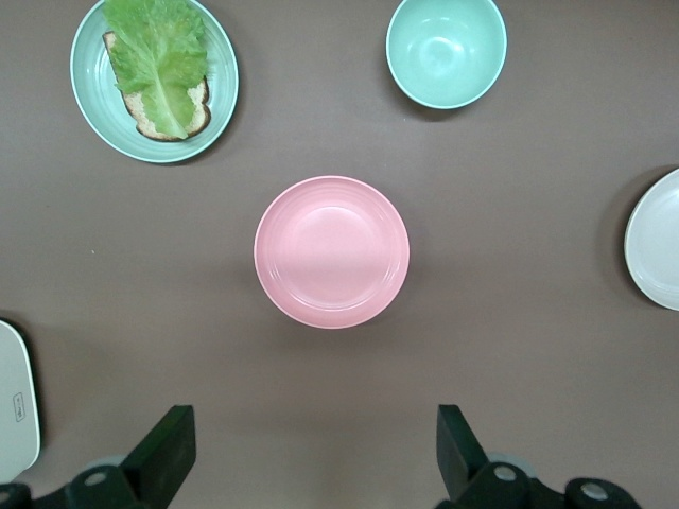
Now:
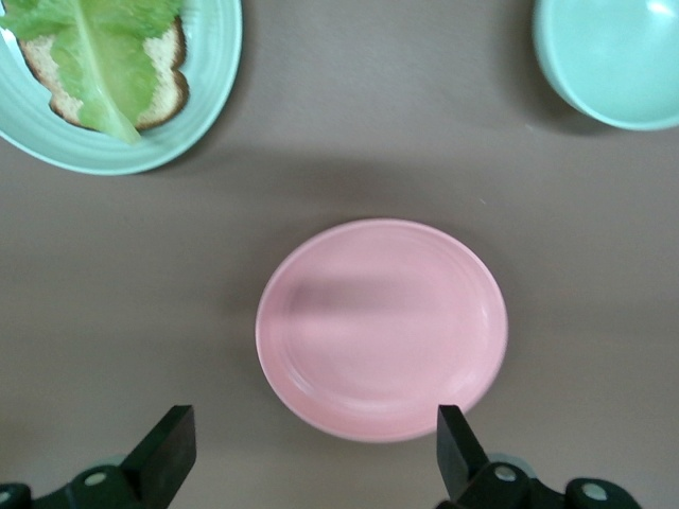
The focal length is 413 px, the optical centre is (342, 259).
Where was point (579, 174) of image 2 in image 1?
[439, 144]
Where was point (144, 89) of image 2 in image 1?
[188, 113]
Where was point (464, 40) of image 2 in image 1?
[359, 76]
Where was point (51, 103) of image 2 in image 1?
[137, 127]
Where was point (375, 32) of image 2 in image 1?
[310, 76]
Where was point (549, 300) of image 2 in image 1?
[437, 225]
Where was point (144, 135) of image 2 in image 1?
[186, 141]
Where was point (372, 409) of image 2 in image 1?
[334, 309]
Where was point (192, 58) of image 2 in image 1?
[212, 98]
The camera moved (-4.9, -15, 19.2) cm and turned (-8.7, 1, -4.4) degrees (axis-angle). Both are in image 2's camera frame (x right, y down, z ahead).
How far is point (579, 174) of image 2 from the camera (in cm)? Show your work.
Same point in image 1: (439, 144)
Lens distortion: small
Without the rotation = (439, 144) rotated by (8.7, -1, 4.4) degrees = (448, 82)
Parallax in x = 448 - 579 = -131 px
Pixels from centre = 448 - 342 = 106 px
Depth = (focal length * move right - pixels from centre * move ahead) / parallax = (413 * (-4.9) - 106 * 19.2) / (-131) = (-2023.7 - 2035.2) / (-131) = -4058.9 / (-131) = 31.0 cm
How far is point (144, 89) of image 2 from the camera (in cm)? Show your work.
Same point in image 1: (188, 113)
Lens distortion: small
Without the rotation = (188, 113) rotated by (8.7, -1, 4.4) degrees = (183, 24)
Parallax in y = 24 - 89 = -65 px
Pixels from centre = 24 - 259 = -235 px
Depth = (focal length * move down - pixels from centre * move ahead) / parallax = (413 * (-15) - (-235) * 19.2) / (-65) = (-6195 - (-4512)) / (-65) = -1683 / (-65) = 25.9 cm
